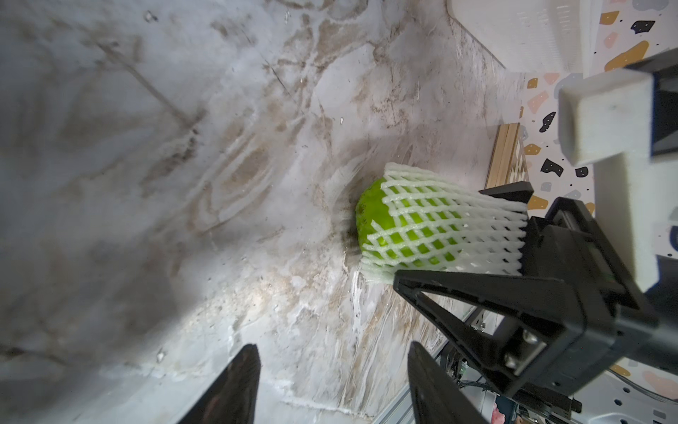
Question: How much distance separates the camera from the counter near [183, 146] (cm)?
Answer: The depth is 9.9 cm.

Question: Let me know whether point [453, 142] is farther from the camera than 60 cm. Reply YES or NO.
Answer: NO

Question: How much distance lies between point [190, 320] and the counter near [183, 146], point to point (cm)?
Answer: Roughly 7.2 cm.

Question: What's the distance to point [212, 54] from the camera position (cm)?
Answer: The depth is 10.2 cm.

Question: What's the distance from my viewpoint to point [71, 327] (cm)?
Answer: 8.2 cm or so.

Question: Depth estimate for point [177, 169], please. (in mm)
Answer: Roughly 98 mm.

